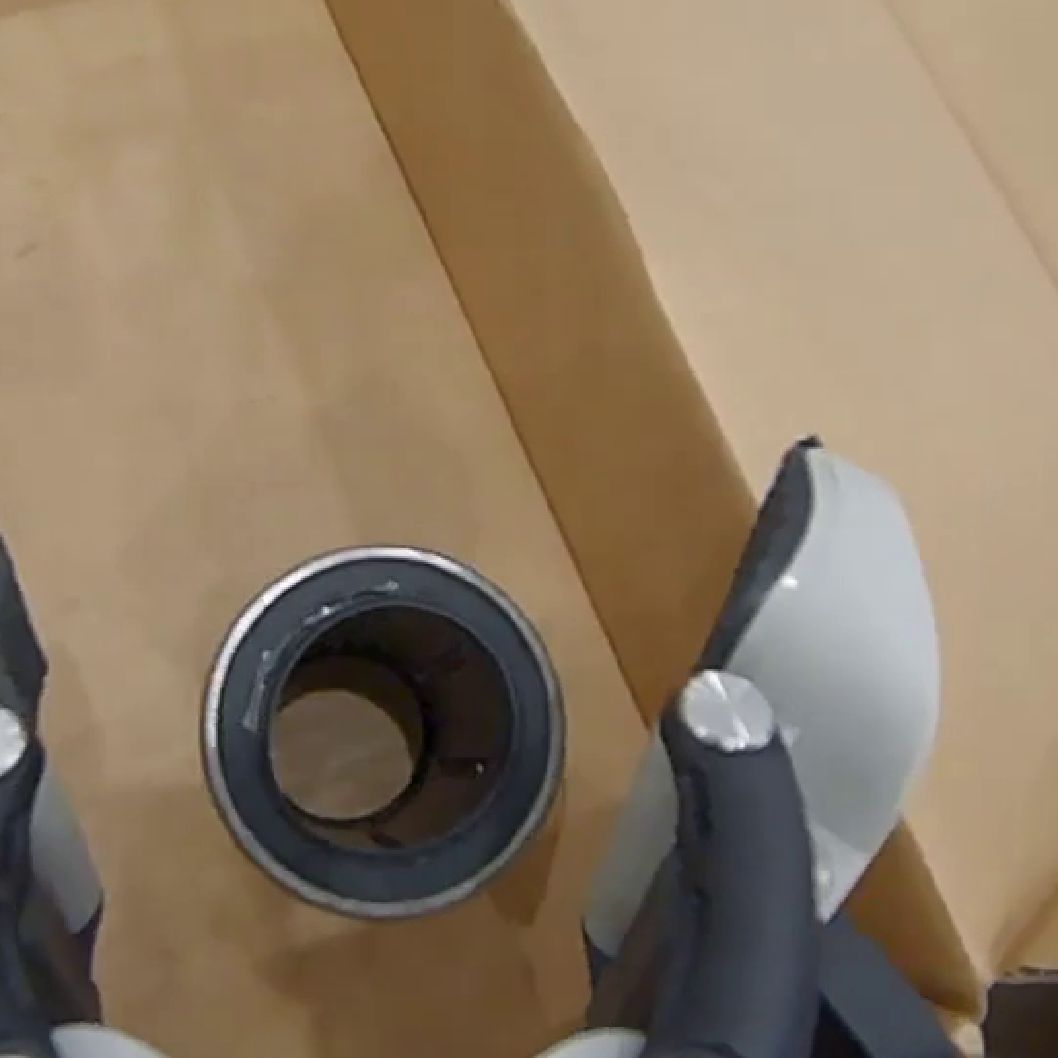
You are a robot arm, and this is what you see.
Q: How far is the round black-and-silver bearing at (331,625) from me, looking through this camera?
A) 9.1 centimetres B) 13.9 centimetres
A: B
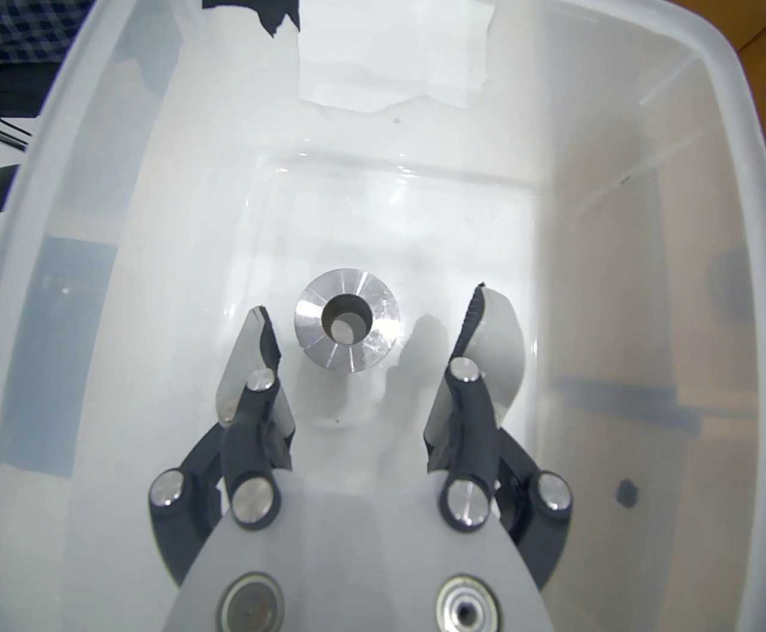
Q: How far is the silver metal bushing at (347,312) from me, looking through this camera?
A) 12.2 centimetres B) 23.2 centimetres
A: A
